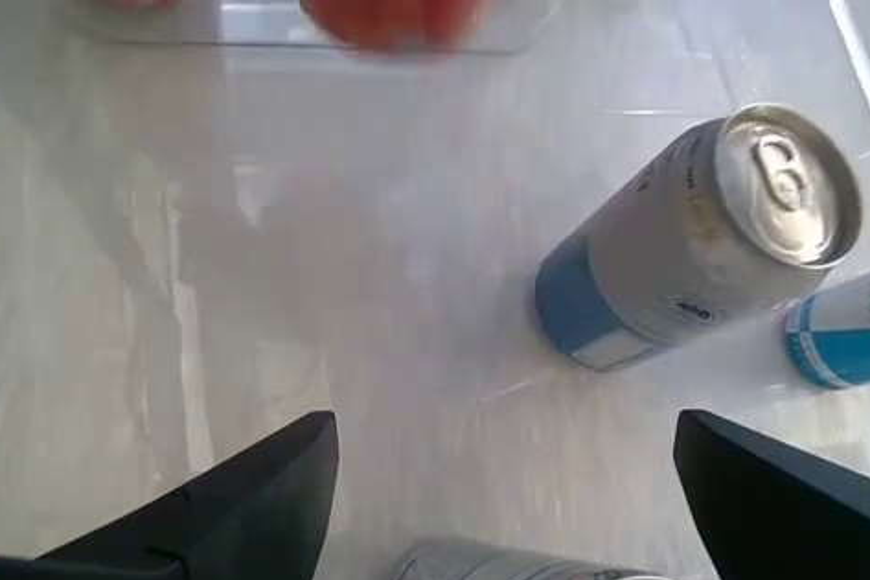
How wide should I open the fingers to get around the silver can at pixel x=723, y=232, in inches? 2.3 in
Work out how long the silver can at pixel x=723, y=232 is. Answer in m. 0.125 m
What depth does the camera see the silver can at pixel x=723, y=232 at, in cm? 16.9 cm
